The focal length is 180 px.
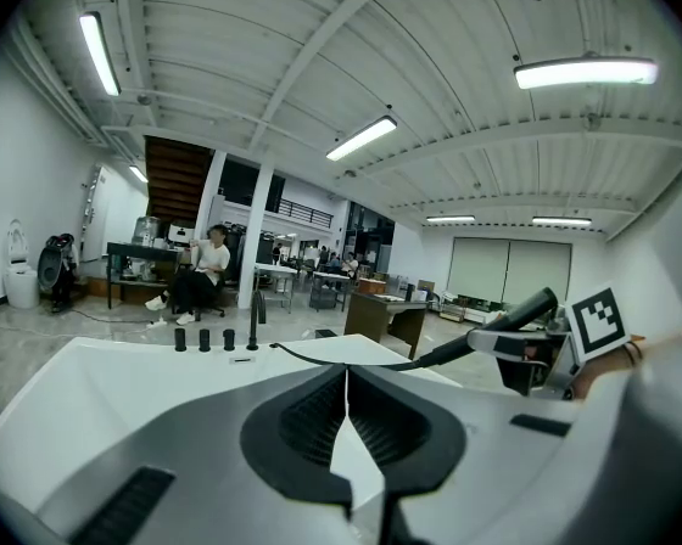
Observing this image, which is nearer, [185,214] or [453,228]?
[185,214]

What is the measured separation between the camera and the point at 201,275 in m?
2.106

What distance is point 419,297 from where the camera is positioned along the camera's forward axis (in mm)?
1974

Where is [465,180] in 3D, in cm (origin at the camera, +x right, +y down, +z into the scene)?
(230.4, -171.7, 281.8)

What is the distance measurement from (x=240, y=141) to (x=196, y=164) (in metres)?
1.216

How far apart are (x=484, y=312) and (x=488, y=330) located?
228.95 inches

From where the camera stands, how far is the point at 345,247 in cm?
596.5

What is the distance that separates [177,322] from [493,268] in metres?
6.828

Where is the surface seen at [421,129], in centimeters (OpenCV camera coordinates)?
(105.5, -189.1, 194.9)

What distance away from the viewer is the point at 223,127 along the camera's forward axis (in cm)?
227.8

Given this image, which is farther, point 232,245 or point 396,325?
point 232,245

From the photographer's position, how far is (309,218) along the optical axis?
591.3cm

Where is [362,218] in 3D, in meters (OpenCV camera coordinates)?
(0.682, -1.751, 5.773)

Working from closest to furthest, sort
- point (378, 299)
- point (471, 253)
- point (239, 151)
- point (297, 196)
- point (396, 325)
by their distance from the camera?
point (378, 299)
point (396, 325)
point (239, 151)
point (471, 253)
point (297, 196)

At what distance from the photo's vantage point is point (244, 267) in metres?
3.001

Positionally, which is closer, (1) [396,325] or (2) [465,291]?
(1) [396,325]

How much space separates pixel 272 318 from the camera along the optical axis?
9.591 feet

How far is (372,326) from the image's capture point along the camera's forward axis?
166.6 centimetres

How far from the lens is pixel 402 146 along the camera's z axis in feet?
7.923

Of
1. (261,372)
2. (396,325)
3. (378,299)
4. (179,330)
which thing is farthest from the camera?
(396,325)

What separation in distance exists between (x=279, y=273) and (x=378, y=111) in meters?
2.911

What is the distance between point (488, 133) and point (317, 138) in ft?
8.008

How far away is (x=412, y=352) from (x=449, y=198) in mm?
3537
